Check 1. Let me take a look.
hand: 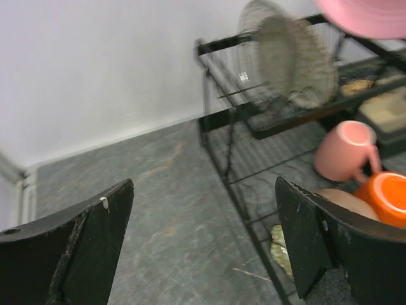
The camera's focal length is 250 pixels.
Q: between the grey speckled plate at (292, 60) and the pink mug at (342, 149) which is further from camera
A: the pink mug
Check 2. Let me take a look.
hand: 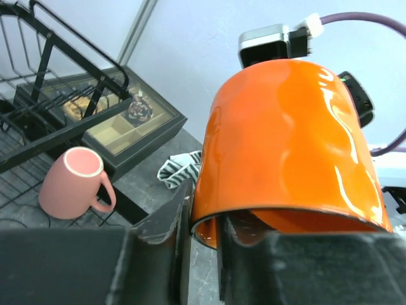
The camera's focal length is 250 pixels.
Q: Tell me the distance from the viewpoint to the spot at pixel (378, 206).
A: 9.3 centimetres
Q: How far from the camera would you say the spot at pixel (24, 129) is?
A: 45.0 centimetres
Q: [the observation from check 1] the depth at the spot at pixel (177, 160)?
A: 57.7 centimetres
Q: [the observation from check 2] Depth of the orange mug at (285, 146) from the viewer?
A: 9.7 centimetres
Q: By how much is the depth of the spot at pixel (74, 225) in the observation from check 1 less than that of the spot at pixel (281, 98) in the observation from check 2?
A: 2.8 centimetres
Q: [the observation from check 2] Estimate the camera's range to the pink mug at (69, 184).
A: 35.5 centimetres
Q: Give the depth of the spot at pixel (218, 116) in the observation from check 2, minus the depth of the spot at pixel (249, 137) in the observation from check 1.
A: -47.1 centimetres
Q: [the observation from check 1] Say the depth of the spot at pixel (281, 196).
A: 13.7 centimetres
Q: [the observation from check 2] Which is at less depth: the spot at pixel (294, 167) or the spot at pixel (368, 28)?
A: the spot at pixel (294, 167)
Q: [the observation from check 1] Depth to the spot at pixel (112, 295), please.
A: 42.1 centimetres
